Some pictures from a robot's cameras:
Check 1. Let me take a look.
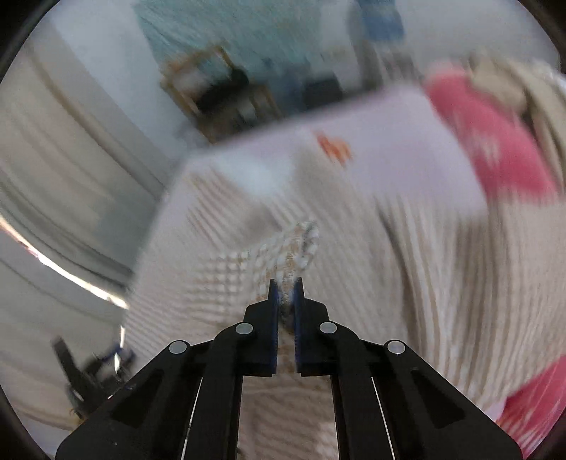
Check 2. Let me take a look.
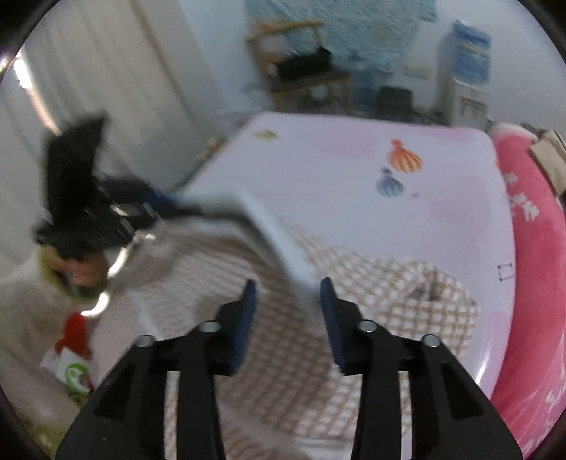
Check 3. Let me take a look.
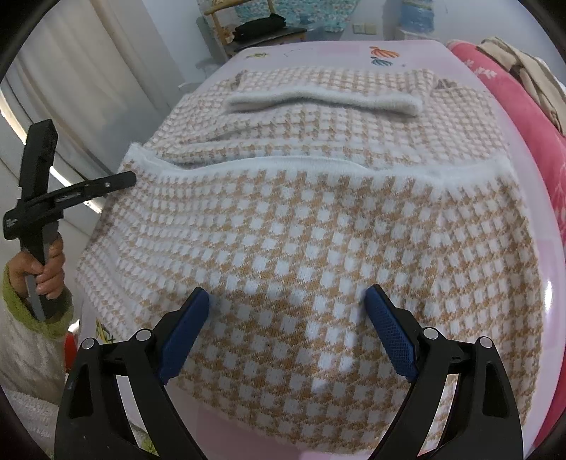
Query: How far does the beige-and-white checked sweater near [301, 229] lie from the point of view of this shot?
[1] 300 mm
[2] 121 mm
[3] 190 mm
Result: 2
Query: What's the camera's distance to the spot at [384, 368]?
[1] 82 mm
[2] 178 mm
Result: 1
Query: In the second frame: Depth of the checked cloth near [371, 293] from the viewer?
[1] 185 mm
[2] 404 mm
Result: 1
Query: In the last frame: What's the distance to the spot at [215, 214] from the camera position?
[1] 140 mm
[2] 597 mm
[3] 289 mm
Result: 1
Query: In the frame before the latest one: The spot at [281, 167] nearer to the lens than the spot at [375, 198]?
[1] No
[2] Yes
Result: 1
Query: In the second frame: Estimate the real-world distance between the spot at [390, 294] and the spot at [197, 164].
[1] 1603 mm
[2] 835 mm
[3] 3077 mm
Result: 1
